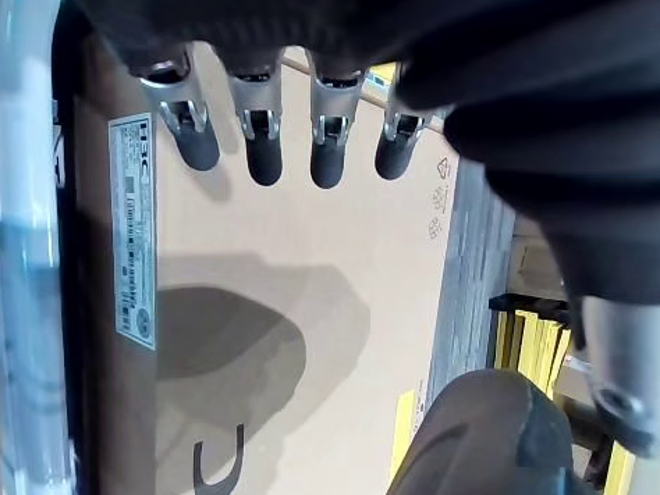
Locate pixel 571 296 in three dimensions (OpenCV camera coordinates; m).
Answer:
(0.042, 0.009, 0.076)

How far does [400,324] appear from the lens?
418 millimetres

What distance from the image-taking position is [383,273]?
38.9 cm

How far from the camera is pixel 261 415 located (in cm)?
28.7

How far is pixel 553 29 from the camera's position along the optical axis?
51 mm

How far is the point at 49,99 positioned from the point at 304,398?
0.814 ft

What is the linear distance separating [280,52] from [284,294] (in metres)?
0.213

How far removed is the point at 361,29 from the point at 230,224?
20.6 centimetres

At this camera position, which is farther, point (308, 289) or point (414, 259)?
point (414, 259)

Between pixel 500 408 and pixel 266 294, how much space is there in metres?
0.180

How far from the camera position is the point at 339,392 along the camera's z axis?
0.353 meters

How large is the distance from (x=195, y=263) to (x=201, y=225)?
0.85 inches

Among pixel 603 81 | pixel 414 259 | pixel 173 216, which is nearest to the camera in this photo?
pixel 603 81

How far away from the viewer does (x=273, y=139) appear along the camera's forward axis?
15.6cm

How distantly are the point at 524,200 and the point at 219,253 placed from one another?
0.681 feet

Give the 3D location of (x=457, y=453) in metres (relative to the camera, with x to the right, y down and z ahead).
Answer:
(0.034, 0.055, 0.111)

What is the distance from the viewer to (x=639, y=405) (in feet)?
0.260

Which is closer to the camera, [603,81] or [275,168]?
[603,81]

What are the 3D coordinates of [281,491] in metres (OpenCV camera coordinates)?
(-0.036, 0.185, 0.310)

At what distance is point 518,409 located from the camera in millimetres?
132

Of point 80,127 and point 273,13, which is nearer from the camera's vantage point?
point 273,13

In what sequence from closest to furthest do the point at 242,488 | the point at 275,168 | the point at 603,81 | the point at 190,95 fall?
the point at 603,81 → the point at 190,95 → the point at 275,168 → the point at 242,488

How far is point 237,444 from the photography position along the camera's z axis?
27.3cm
